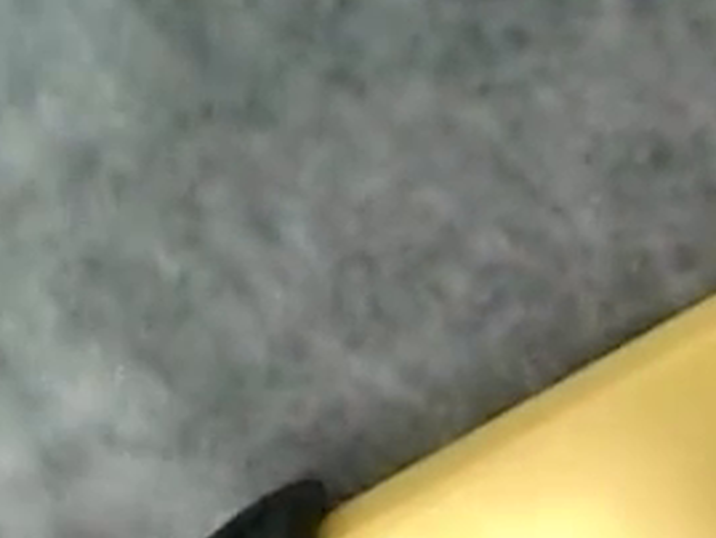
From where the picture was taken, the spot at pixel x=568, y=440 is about 10.4 cm away.
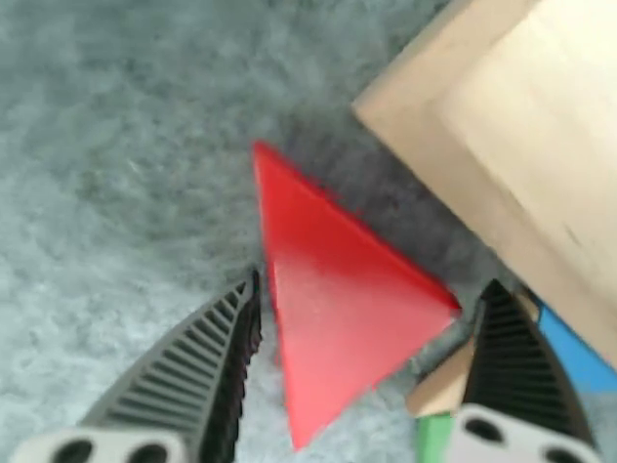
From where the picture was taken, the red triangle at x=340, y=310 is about 11.4 cm away.
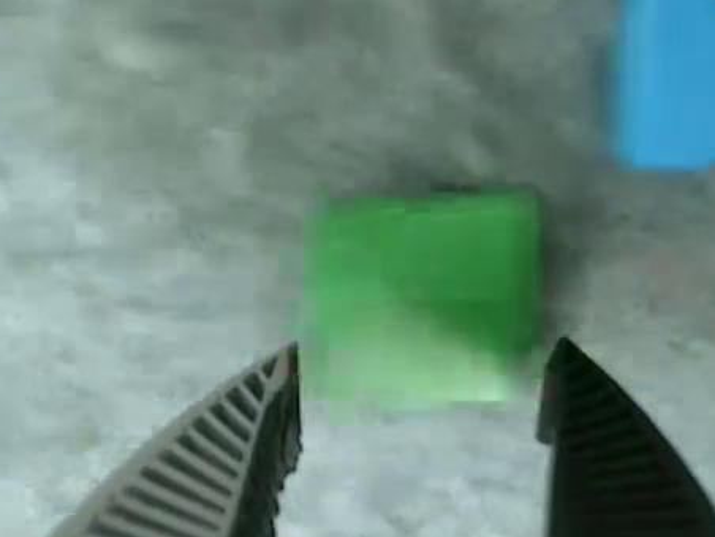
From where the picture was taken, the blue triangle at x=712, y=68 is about 10.0 cm away.
